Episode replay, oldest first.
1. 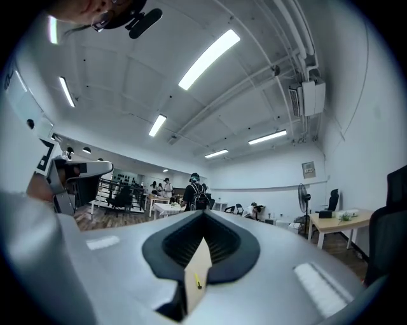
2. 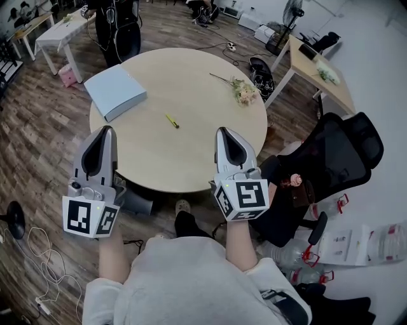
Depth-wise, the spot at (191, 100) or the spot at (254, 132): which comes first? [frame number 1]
The spot at (191, 100) is the nearer one.
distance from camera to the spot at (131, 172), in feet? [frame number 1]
Around 17.9 ft.
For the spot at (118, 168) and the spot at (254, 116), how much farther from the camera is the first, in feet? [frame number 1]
Around 7.4 ft, I think.
